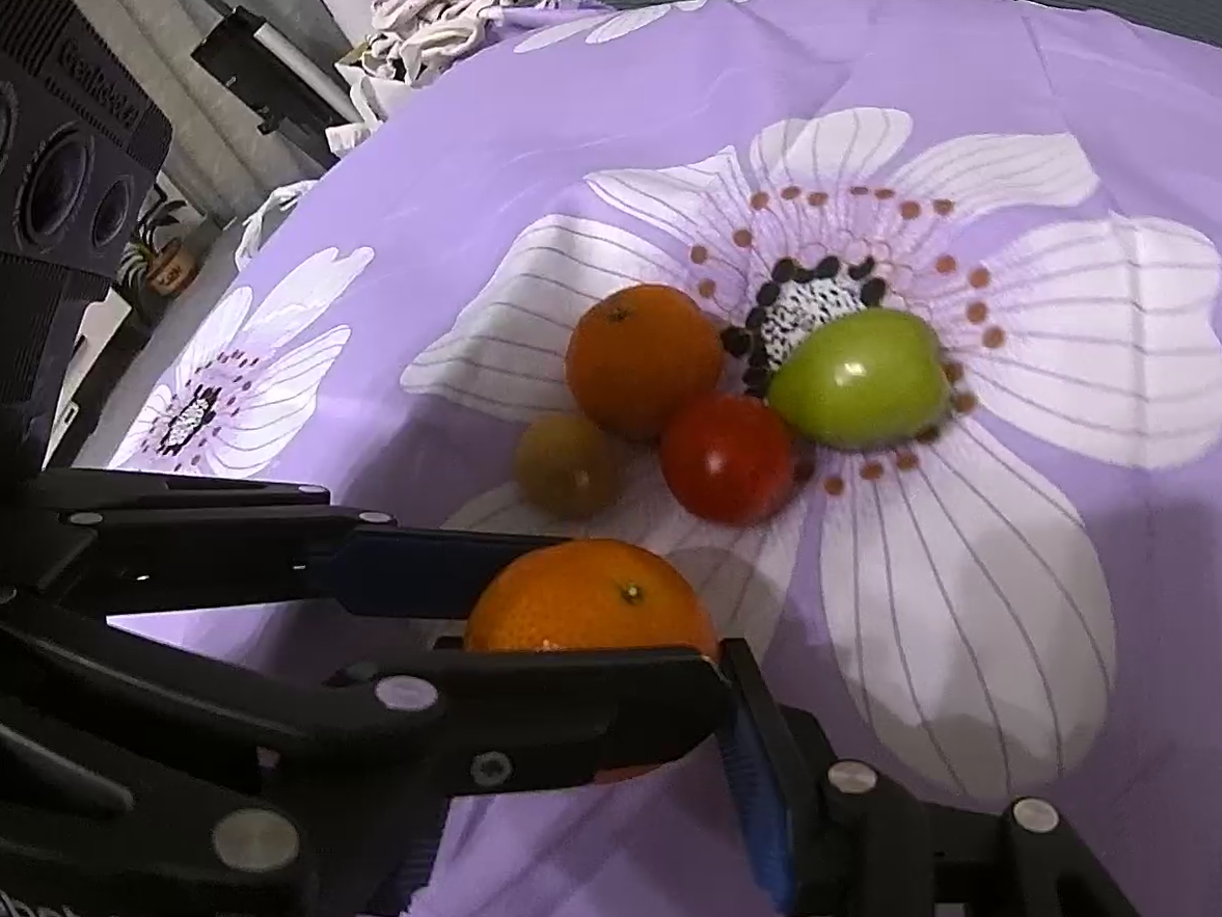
**Question:** Could a parallel gripper set to 1 centimetre close around the red tomato? Answer yes or no.
**Answer:** no

**Question:** Compute the depth of the purple flowered cloth in camera coordinates. Tell me briefly.
**Answer:** It's roughly 9.9 centimetres from the lens.

